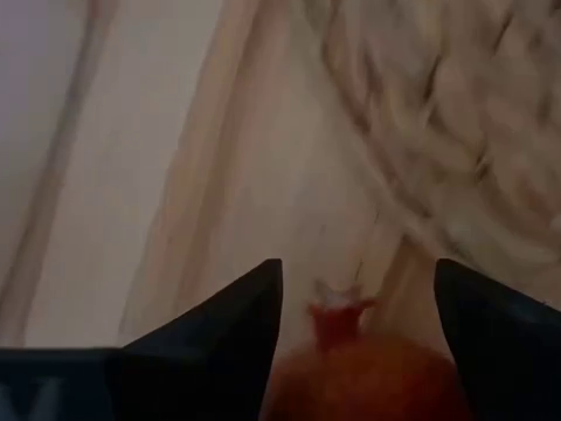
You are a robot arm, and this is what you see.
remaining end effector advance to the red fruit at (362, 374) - 11 mm
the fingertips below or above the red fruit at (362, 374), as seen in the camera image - above
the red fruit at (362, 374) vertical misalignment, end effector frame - 45 mm down
